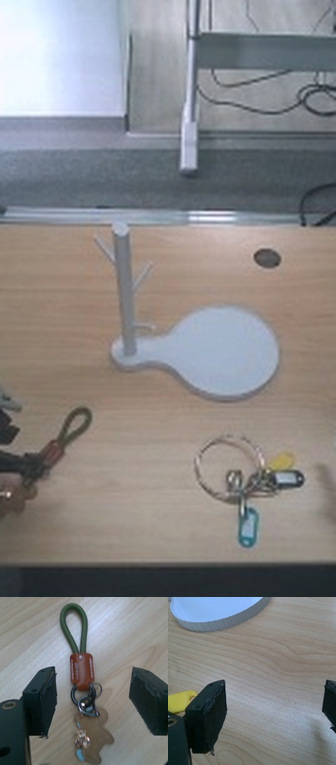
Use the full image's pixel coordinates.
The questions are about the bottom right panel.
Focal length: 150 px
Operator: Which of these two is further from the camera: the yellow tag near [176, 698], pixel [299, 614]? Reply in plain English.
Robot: Of the pair the yellow tag near [176, 698] and pixel [299, 614], the one farther out is pixel [299, 614].
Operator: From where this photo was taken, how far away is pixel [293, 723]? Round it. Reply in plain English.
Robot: Measured from the camera, pixel [293, 723] is 13 cm away.
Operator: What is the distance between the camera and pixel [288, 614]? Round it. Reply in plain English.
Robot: Seen from the camera, pixel [288, 614] lies at a depth of 20 cm.
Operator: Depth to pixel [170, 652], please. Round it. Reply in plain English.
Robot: Pixel [170, 652] lies at roughly 21 cm from the camera.
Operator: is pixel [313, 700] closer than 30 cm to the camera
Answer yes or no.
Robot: yes
